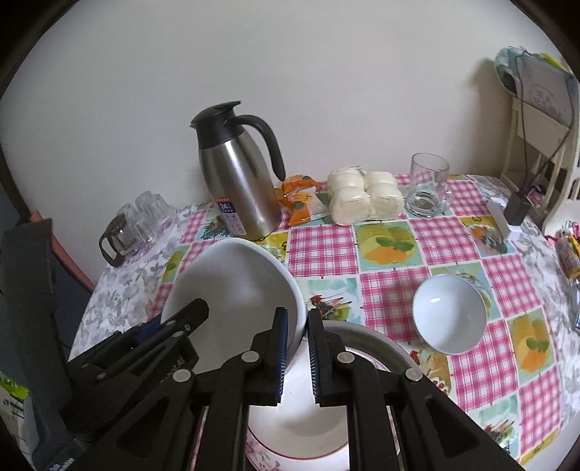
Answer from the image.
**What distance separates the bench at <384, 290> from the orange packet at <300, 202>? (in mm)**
237 mm

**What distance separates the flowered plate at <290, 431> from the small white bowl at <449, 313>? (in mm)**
262 mm

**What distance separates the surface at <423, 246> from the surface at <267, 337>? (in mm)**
367 mm

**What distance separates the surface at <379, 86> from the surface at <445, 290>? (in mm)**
461 mm

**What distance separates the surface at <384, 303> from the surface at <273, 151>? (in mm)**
298 mm

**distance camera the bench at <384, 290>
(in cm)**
32.9 cm

